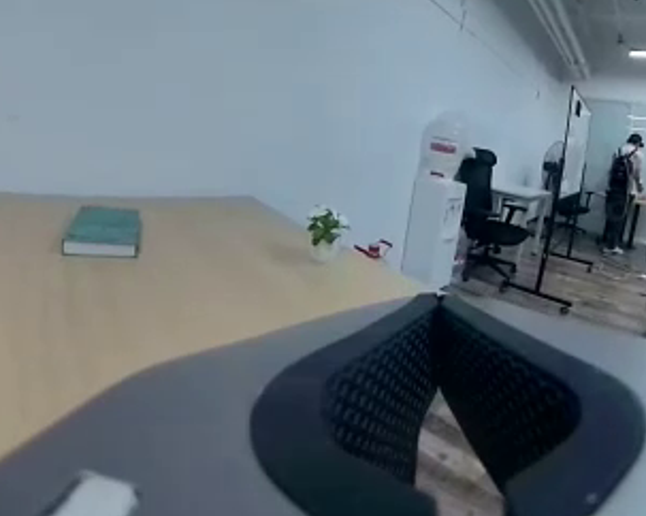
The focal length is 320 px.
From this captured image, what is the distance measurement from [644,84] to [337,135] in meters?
4.99

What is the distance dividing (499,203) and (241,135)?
2436 mm

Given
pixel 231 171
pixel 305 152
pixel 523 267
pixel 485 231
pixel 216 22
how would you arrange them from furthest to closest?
pixel 523 267
pixel 485 231
pixel 305 152
pixel 231 171
pixel 216 22

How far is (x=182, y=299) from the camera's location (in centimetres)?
62.4

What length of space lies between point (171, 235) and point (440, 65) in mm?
1993

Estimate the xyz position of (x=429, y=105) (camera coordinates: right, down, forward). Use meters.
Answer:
(0.699, -1.028, 1.954)

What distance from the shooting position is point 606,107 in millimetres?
3230

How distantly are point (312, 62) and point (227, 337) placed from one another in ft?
4.20

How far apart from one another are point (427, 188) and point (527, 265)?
5.194 feet

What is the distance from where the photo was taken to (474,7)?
1.84 meters

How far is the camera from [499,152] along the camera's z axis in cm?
288.1

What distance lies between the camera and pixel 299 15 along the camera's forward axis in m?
1.19

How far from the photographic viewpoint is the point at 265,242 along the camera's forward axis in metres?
0.96

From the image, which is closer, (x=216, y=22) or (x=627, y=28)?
(x=216, y=22)

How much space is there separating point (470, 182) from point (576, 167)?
105.6cm

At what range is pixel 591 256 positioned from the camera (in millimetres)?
2979

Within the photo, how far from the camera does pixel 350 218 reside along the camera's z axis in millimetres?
1872

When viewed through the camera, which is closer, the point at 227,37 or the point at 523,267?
the point at 227,37

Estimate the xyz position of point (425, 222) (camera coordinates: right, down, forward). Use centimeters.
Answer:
(68.3, -22.0, 213.8)

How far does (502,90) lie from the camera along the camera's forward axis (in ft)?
8.34

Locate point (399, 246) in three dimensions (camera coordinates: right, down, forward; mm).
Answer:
(529, -70, 2278)

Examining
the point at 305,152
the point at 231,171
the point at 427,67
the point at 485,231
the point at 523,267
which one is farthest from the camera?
the point at 523,267

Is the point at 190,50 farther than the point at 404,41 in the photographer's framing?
No
